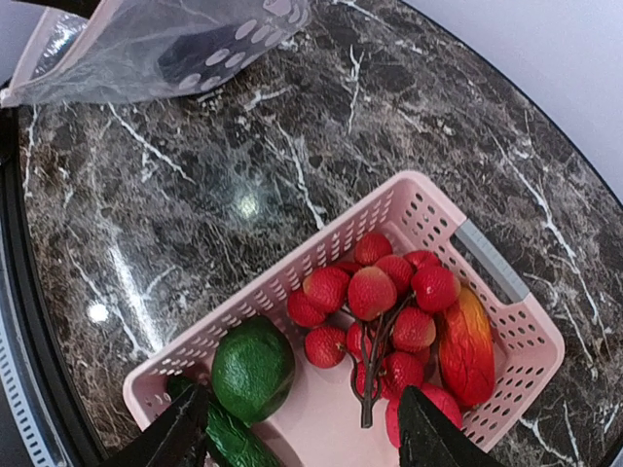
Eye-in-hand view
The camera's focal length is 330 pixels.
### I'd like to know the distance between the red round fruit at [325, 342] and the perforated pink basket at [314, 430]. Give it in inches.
About 3.5 in

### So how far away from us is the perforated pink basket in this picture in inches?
About 10.4 in

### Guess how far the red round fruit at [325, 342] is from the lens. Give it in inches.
About 10.2 in

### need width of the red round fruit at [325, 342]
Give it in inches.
About 1.3 in

